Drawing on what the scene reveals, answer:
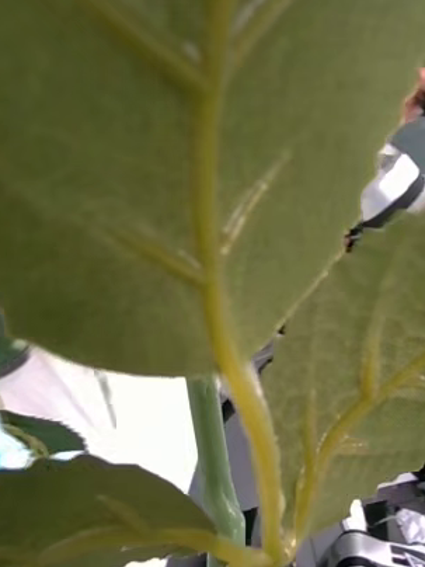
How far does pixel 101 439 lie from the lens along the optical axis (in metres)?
0.563

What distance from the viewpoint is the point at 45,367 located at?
0.536 metres

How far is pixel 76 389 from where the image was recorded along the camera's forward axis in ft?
1.843

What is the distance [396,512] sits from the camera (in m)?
4.199

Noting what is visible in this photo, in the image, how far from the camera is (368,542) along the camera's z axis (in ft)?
5.661

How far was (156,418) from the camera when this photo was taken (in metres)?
0.670
